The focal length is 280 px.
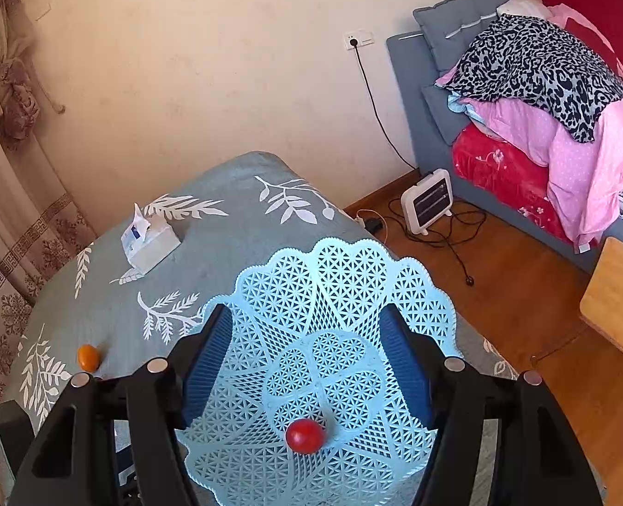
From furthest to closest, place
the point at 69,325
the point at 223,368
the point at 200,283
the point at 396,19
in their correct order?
the point at 396,19 > the point at 69,325 > the point at 200,283 > the point at 223,368

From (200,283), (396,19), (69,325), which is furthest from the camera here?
(396,19)

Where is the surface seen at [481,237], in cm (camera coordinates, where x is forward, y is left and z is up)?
(116.1, -79.5, 6.4)

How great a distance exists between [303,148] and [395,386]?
49.72 inches

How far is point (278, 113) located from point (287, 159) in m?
0.23

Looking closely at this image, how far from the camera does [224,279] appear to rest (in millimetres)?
354

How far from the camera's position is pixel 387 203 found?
1.58 meters

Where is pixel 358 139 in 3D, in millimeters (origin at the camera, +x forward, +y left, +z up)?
(1377, -246, 588)

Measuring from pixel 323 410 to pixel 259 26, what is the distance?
4.367ft

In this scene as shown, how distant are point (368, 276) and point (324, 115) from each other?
122.6 centimetres

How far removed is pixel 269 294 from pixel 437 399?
20.7cm

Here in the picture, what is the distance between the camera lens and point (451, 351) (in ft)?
0.47

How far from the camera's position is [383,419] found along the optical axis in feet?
0.55

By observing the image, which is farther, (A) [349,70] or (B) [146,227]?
(A) [349,70]

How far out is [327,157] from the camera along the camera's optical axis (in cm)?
136.7

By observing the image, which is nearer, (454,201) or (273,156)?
(273,156)

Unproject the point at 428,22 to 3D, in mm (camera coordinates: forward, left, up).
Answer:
(934, -572, 1086)

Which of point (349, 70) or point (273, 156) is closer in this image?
point (273, 156)

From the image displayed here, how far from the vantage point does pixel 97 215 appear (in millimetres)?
1038

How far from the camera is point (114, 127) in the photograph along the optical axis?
0.90m

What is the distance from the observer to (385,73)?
1.23 meters

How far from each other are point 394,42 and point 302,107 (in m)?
0.62

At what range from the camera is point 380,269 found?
215 mm
